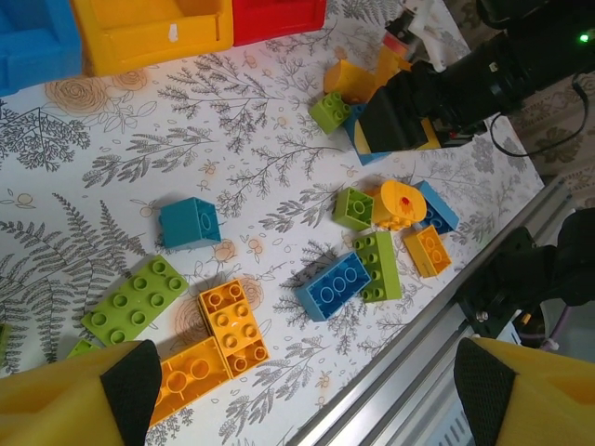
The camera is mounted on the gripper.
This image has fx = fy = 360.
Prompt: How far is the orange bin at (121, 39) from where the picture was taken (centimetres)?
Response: Its depth is about 25.3 centimetres.

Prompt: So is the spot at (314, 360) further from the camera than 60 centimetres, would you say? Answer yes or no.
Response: no

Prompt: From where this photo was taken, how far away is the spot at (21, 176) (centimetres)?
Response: Its depth is about 23.4 centimetres.

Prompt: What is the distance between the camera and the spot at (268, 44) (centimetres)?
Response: It's roughly 37.7 centimetres from the lens.

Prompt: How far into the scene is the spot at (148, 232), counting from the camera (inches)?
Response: 10.4 inches or so.

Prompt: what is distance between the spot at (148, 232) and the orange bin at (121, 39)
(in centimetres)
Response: Around 13.8 centimetres, point to point.

